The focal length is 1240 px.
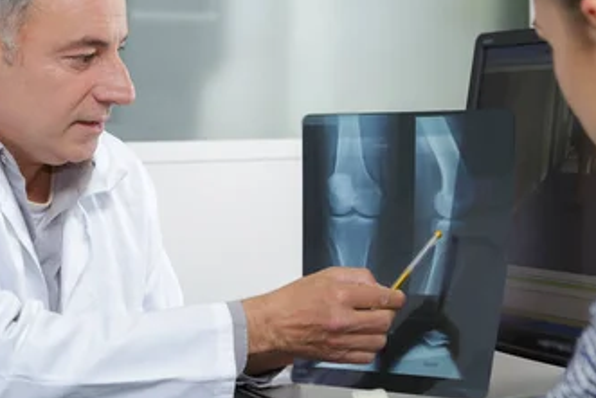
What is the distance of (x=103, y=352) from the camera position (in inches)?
49.3

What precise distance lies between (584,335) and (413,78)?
2.49m

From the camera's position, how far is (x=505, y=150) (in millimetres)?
1198

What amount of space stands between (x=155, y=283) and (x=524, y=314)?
1.88 feet

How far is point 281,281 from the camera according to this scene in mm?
2959

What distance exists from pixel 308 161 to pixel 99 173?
453 mm

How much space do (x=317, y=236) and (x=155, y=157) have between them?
4.71 ft

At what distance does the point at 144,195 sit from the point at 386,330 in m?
0.61

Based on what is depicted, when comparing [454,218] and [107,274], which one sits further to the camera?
[107,274]

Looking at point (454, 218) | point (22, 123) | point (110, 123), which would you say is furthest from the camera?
point (110, 123)

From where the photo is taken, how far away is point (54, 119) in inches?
61.1

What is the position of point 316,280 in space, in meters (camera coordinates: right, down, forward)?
(0.02, 0.08, 1.28)

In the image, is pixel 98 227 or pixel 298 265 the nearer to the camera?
pixel 98 227

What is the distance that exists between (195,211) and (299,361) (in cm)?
150

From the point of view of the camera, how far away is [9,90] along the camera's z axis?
1546 mm

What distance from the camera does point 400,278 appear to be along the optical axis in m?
1.26

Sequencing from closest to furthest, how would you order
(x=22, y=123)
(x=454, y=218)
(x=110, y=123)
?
(x=454, y=218) → (x=22, y=123) → (x=110, y=123)

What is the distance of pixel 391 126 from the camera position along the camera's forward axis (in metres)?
1.28

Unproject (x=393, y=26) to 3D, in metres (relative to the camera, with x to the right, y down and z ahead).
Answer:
(0.24, -0.43, 3.07)

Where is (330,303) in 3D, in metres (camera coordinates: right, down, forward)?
(0.03, 0.10, 1.24)

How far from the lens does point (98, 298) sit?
5.25ft

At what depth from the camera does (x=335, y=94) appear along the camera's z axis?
2.99m

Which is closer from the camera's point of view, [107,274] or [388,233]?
[388,233]
